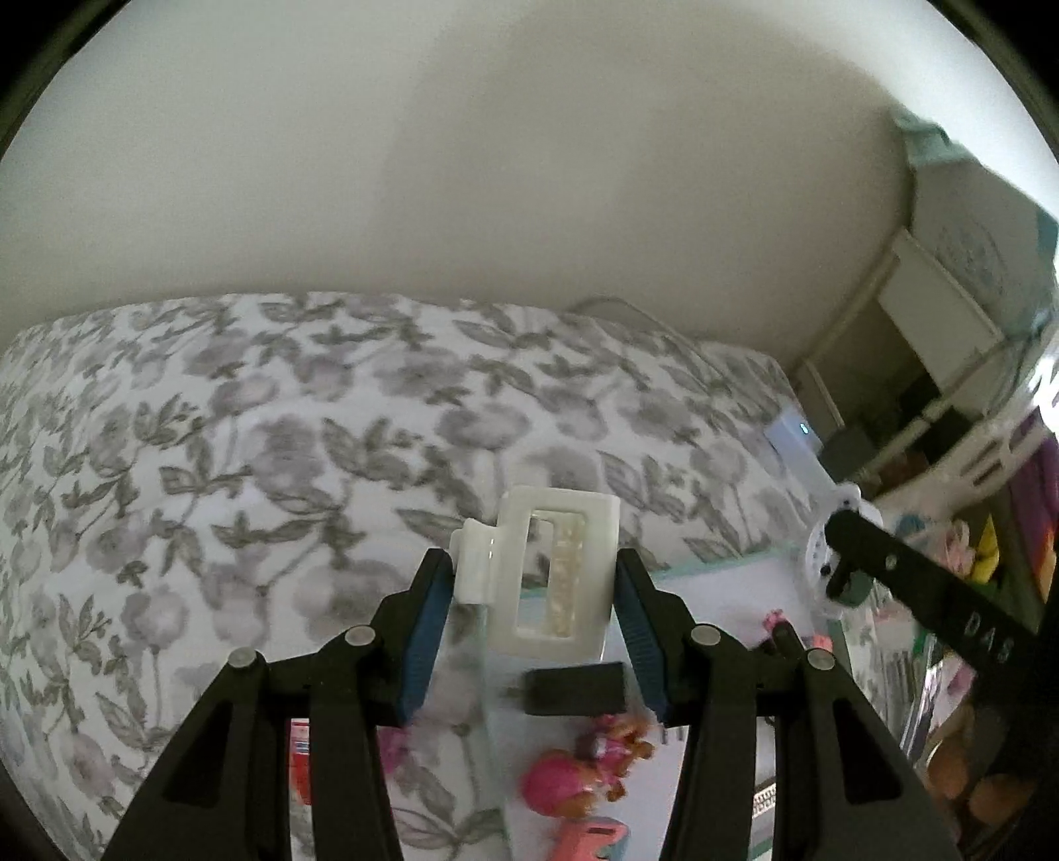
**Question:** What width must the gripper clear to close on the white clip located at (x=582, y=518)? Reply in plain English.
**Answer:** Just about 4 cm.

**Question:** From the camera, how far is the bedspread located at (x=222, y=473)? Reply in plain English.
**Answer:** Estimated at 24 cm.

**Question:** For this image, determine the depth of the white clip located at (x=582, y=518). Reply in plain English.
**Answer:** Its depth is about 12 cm.

